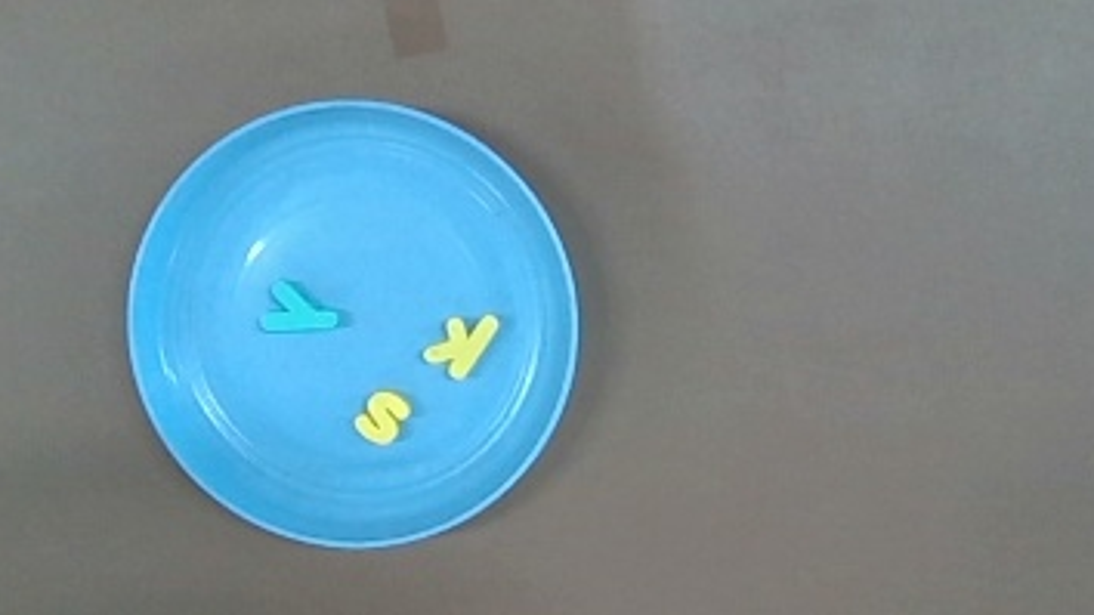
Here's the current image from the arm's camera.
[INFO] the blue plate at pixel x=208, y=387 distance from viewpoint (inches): 21.4
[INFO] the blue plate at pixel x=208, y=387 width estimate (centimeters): 19.9
